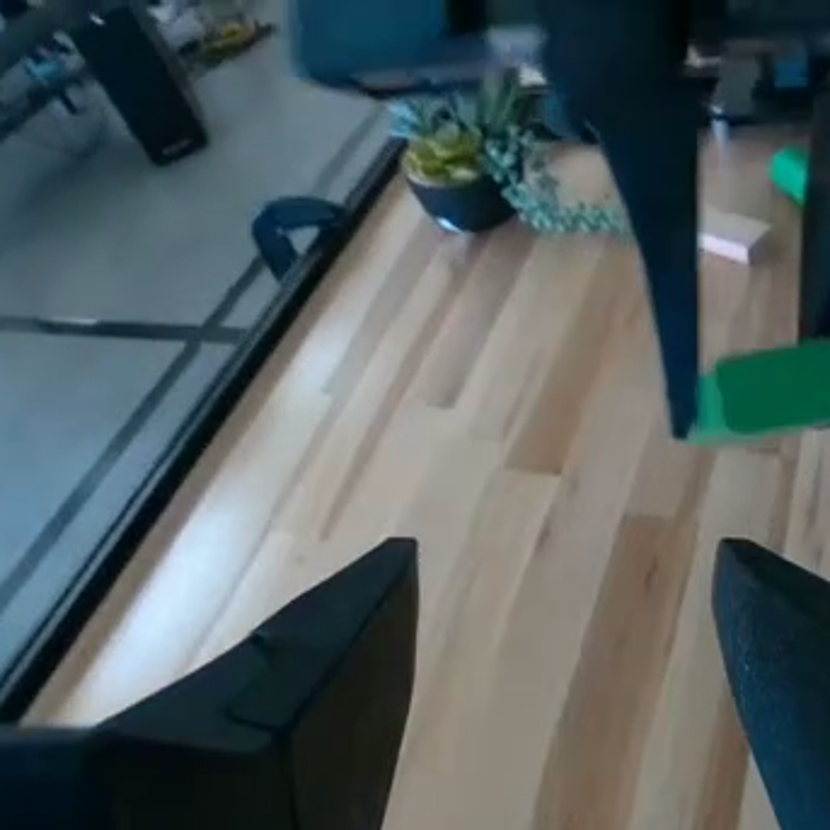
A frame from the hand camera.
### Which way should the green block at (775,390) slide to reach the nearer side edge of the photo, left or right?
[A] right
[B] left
A

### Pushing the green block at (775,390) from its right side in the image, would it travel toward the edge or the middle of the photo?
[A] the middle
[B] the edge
A

